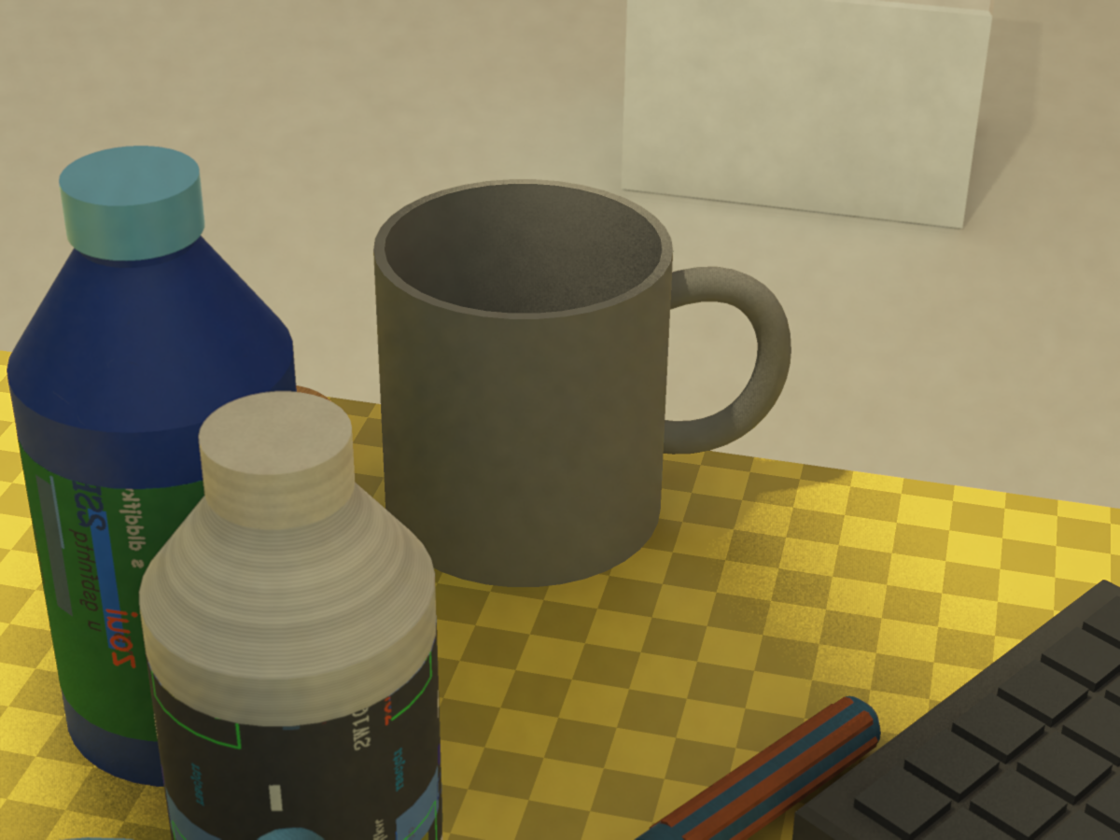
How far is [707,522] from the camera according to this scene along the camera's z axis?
563mm

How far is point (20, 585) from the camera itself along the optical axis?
1.752 ft

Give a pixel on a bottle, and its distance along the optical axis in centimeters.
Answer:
(293, 641), 37.3 centimeters

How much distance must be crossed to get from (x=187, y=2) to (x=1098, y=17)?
1236mm

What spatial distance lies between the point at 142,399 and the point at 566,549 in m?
0.156

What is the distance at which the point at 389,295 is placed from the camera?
1.667 ft

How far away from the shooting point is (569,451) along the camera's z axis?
1.684 feet

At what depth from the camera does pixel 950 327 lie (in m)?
1.874

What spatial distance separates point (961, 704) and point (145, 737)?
20.1 centimetres

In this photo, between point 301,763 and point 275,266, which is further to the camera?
point 275,266

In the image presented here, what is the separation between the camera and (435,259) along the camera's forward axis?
0.556 metres

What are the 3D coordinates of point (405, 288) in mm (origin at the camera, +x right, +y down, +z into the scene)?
(-41, -34, 501)

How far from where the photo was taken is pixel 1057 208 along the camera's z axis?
2095mm

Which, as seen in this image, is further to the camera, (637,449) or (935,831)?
(637,449)

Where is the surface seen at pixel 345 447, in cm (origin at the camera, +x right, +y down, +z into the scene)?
(-4.2, 0.5, 37.4)

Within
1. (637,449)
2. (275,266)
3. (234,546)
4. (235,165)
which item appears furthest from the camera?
(235,165)

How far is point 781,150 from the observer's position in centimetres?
204.6

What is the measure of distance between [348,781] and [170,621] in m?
0.050
